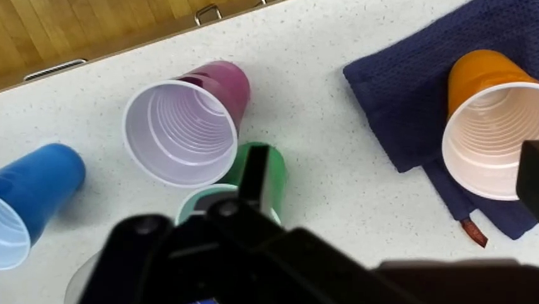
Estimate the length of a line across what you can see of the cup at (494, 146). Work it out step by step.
True size: about 9.1 cm
Edge pixels: (467, 190), (537, 81)
Apparent size = sqrt((537 - 467)^2 + (190 - 81)^2) = 130 px
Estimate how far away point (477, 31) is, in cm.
42.0
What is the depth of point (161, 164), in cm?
39.1
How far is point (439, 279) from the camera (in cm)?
9.3
